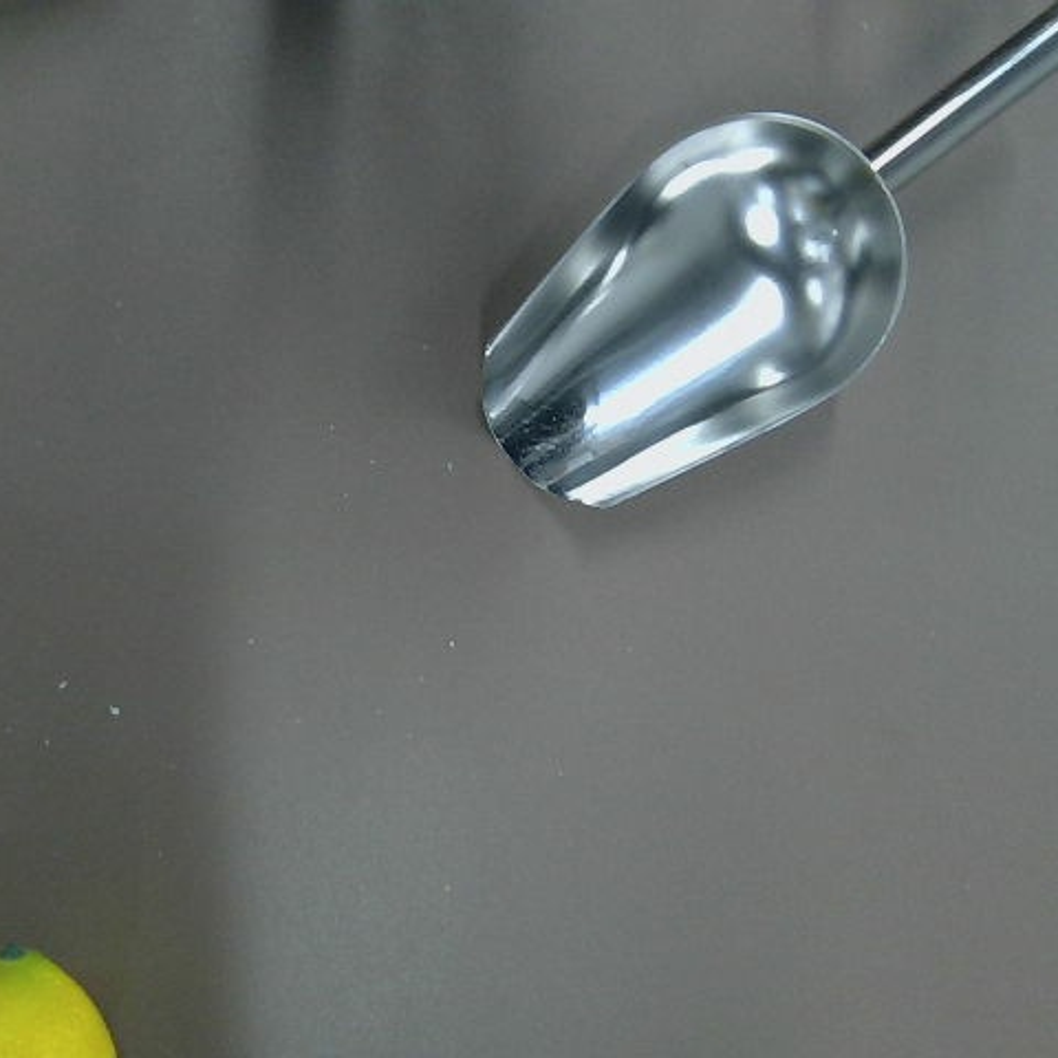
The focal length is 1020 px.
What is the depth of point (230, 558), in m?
0.354
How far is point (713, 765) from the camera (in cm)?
37.3
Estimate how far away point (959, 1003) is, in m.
0.384
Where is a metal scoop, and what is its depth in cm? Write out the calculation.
Position in the image: (732, 287)
Endpoints: (711, 128), (895, 312)
Apparent span = √((895 − 711)² + (312 − 128)²) = 260 px
Physical span ≈ 8.5 cm
Depth = focal length × physical span / apparent span = 1020 × 8.5 / 260 = 33.3 cm
